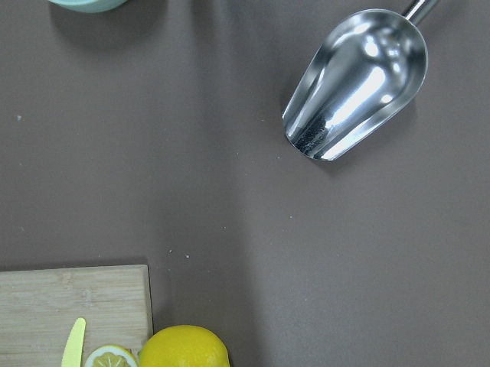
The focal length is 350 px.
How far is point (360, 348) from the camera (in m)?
0.36
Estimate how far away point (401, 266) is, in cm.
36.0
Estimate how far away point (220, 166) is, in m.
0.38
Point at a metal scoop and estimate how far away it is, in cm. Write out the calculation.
Location: (357, 84)
Opposite edges: (322, 44), (408, 102)
Span in pixels = sqrt((408 - 322)^2 + (102 - 44)^2) = 104 px
Actual span ≈ 9.6 cm
Depth = focal length * actual span / span in pixels = 350 * 9.6 / 104 = 32.3 cm
